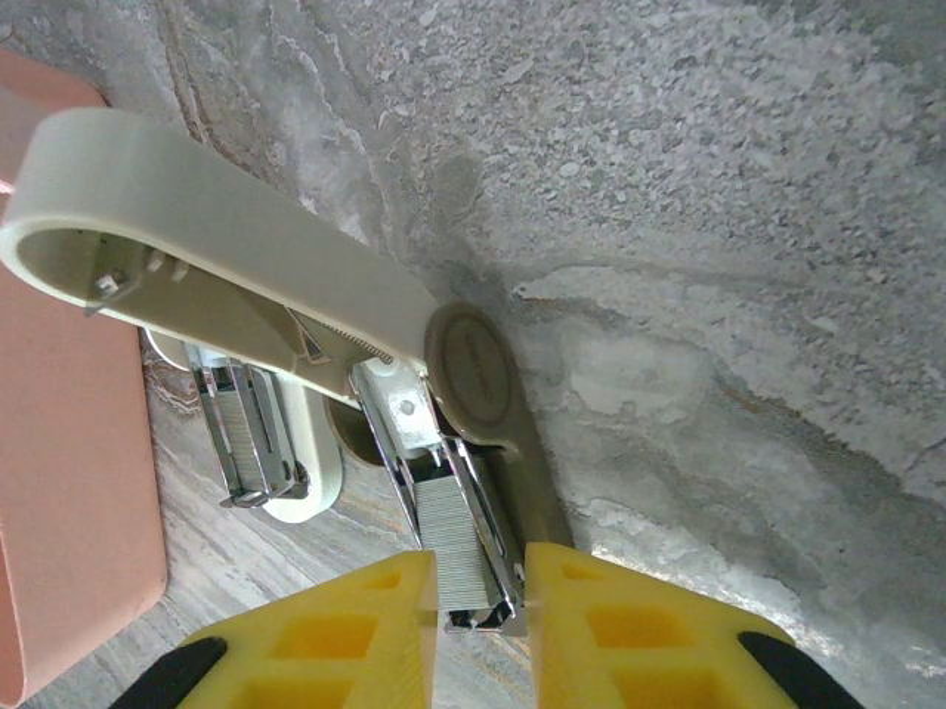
In the image from the wrist camera, what shift lines the gripper up on the cream stapler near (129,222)? Roughly 0.037 m left and 0.059 m up.
